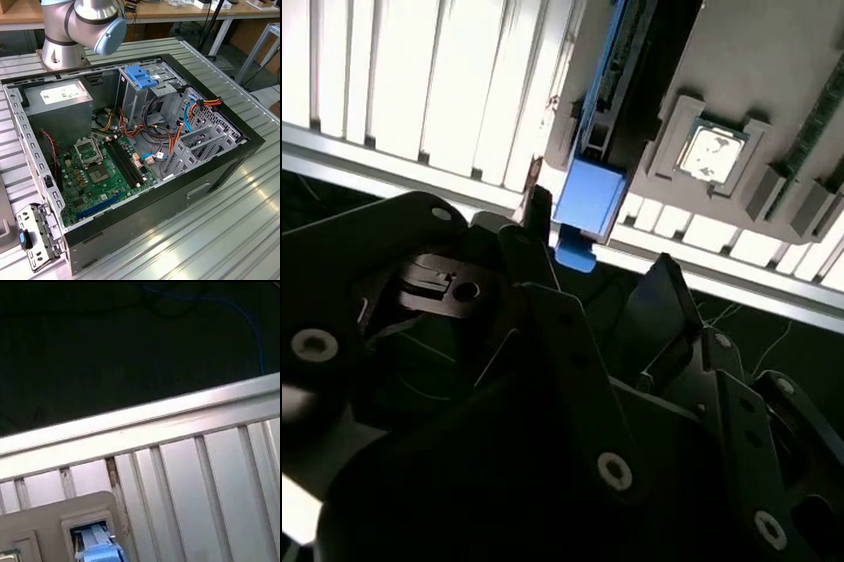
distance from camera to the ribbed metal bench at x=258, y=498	362 mm.
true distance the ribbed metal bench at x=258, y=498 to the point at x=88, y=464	151 mm.
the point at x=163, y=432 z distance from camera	356 mm.
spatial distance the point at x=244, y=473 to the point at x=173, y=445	68 mm.
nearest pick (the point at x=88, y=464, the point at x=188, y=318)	The point at x=88, y=464.
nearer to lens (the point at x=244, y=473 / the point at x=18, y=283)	The point at x=244, y=473.
